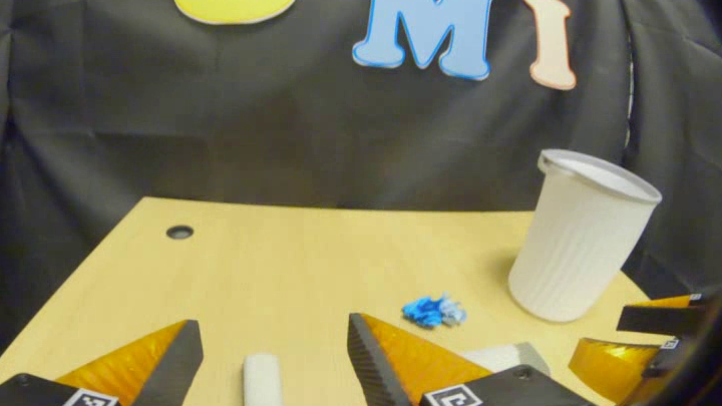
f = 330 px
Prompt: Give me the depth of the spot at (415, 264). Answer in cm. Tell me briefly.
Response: The spot at (415, 264) appears at a camera distance of 59.2 centimeters.

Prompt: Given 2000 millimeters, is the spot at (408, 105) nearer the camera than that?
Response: yes

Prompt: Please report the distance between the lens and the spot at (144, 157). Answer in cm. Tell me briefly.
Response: The depth of the spot at (144, 157) is 63.1 centimeters.

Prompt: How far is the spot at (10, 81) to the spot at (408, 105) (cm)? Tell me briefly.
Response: distance from the spot at (10, 81) to the spot at (408, 105) is roughly 114.5 centimeters

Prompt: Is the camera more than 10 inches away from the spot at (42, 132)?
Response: yes

